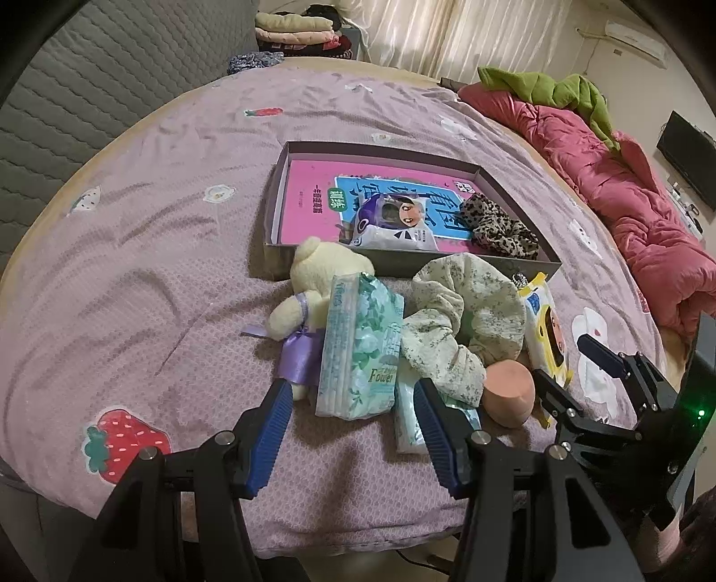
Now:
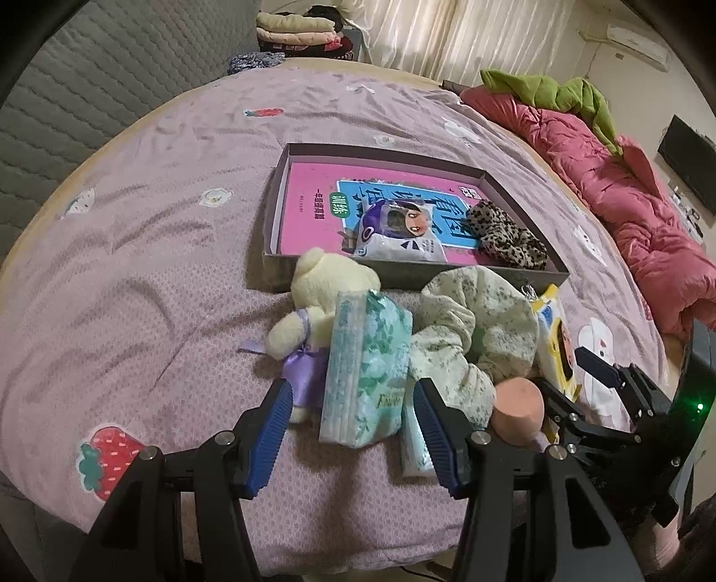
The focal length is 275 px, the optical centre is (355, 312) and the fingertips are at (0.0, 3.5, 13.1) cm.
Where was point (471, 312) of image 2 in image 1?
[460, 295]
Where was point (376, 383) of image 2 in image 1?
[368, 358]
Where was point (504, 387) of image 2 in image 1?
[494, 368]
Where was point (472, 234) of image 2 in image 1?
[465, 226]
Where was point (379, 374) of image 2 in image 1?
[371, 350]
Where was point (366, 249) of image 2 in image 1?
[361, 239]
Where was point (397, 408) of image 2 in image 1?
[390, 384]
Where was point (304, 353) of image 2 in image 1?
[303, 333]
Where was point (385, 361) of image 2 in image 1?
[377, 338]
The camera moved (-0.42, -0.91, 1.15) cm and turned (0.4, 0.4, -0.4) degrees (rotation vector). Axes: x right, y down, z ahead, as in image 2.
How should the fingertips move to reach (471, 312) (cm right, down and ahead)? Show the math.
In image 1: (460, 295)
Lens distortion: too large to triangulate
Depth by eye ≈ 16.2 cm
Right of the camera ≈ 7.3 cm
Down from the camera ≈ 0.0 cm
From the fingertips = (right, down, depth) - fingertips = (7.3, 0.0, 16.2) - (0.0, 3.5, 13.1) = (7.3, -3.5, 3.1) cm
Between the fingers? no
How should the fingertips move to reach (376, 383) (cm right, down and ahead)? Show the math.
In image 1: (368, 358)
Lens distortion: small
Corrected for the turn = (368, 358) rotated by (-0.4, -0.4, 0.4) degrees = (366, 360)
Disparity in y = 360 - 383 = -23 px
Pixels from centre = 360 - 312 = 48 px
Depth = (focal length × move down - pixels from centre × move ahead) / disparity = (275 × (-0.91) - 48 × 1.15) / (-23) = (-250.25 - 55.2) / (-23) = -305.45 / (-23) = 13.3 cm
Right of the camera = (x - centre x) × depth / focal length = (376 - 355) × 13.3 / 275 = 1.0 cm
Down from the camera = (y - centre y) × depth / focal length = (383 - 312) × 13.3 / 275 = 3.4 cm
From the fingertips = (right, down, depth) - fingertips = (1.0, 3.4, 13.3) - (0.0, 3.5, 13.1) = (1.0, -0.1, 0.2) cm
Between the fingers? yes
